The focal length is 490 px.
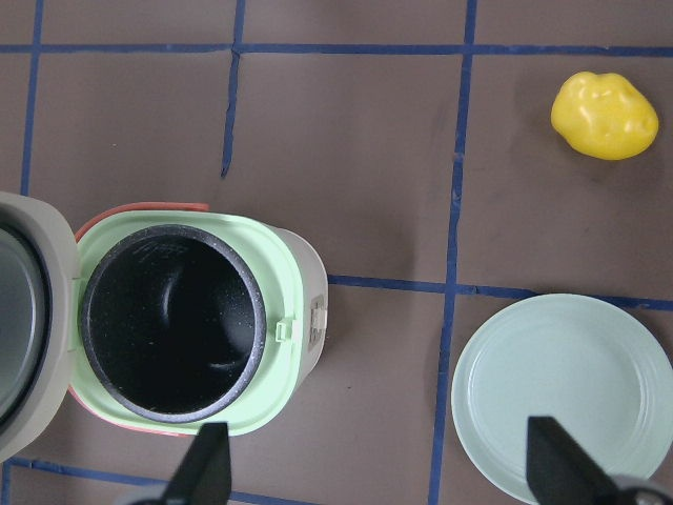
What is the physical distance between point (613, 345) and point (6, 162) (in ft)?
2.25

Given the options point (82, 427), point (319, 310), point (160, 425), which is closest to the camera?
point (160, 425)

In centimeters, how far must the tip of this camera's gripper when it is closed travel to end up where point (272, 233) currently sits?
20.9

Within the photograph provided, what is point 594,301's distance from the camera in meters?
0.45

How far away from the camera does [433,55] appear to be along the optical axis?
0.50 meters

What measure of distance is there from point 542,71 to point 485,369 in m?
0.30

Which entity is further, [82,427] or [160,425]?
[82,427]

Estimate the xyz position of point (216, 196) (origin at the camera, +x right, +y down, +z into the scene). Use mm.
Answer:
(-133, -61, 532)

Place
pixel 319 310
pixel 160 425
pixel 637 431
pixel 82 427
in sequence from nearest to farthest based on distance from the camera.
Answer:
pixel 160 425, pixel 319 310, pixel 637 431, pixel 82 427

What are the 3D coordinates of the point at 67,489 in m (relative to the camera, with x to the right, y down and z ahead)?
(-0.310, 0.272, 0.556)

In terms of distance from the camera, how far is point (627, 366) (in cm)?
45.8

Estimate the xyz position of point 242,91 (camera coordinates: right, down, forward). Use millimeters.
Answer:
(-104, -175, 529)

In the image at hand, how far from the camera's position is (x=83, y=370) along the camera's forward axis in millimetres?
371

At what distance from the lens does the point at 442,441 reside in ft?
1.62

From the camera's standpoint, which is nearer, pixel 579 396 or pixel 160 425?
pixel 160 425

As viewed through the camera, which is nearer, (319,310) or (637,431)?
(319,310)

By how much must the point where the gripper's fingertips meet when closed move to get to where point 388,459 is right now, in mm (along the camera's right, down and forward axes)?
(39, 154, 341)

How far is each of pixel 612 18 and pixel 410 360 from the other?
0.39m

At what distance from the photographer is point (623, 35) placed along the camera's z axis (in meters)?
0.47

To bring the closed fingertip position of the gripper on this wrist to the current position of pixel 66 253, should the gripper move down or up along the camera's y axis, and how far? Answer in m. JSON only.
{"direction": "up", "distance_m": 0.057}

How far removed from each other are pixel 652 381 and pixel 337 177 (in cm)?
35.9

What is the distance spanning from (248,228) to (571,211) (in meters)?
0.32

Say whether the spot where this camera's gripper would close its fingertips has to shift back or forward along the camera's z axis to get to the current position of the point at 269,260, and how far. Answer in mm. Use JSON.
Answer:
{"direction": "forward", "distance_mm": 179}

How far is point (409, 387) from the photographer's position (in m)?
0.50

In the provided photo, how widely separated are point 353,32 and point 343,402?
15.19 inches

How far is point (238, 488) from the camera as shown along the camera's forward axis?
525 millimetres

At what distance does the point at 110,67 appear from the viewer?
21.78 inches
